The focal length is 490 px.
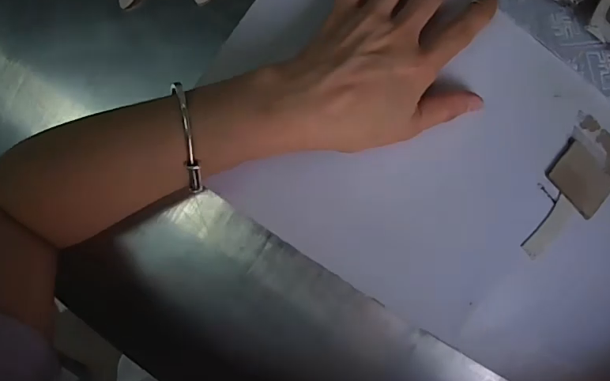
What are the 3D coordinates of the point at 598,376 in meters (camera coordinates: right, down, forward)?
(0.228, 0.149, 0.312)

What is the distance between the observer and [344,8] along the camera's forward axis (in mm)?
290

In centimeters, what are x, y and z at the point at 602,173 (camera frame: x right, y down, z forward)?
(21.7, -1.0, 30.9)

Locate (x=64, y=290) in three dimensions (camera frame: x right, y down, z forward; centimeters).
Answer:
(-18.2, 7.7, 33.1)

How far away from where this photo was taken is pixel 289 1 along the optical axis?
32.0 cm

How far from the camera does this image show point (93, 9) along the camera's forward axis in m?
0.335

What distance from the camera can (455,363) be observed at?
317 millimetres

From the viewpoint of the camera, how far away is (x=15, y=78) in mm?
338

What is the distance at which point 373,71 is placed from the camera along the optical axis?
268 mm

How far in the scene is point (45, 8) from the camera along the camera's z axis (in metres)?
0.338

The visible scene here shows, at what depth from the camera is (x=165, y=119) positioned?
297 millimetres

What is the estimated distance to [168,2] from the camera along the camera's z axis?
33.5 cm
